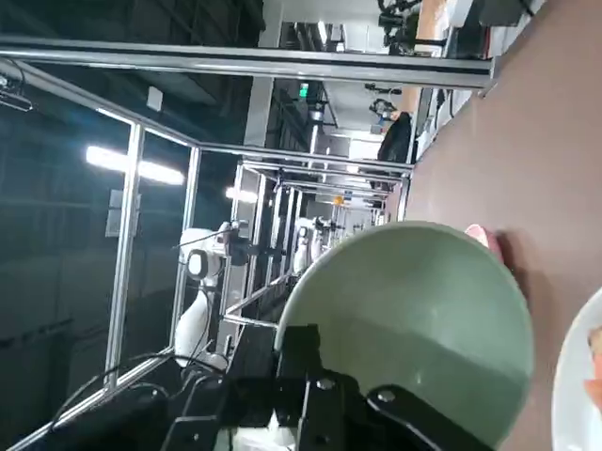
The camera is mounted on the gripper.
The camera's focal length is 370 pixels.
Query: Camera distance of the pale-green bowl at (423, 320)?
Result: 0.18 m
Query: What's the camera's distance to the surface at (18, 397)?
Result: 2.50 m
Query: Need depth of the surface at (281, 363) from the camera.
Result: 0.12 m
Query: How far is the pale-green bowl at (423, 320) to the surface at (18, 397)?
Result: 3.29 m
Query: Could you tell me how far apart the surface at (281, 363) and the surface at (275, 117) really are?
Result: 5.39 m
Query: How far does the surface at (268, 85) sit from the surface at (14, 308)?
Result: 3.92 m
